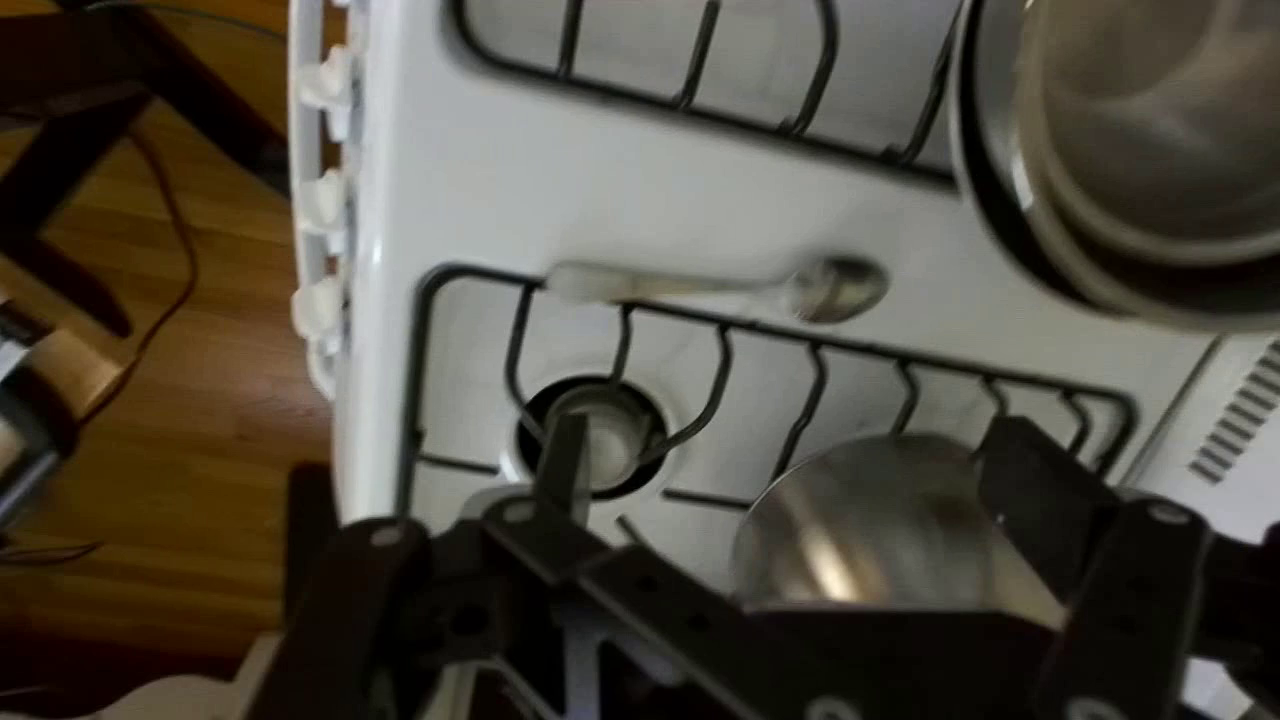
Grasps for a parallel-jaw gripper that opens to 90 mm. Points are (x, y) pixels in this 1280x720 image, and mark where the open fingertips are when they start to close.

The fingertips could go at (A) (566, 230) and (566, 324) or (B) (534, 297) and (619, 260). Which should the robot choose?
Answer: A

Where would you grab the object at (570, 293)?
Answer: [[664, 258], [669, 311]]

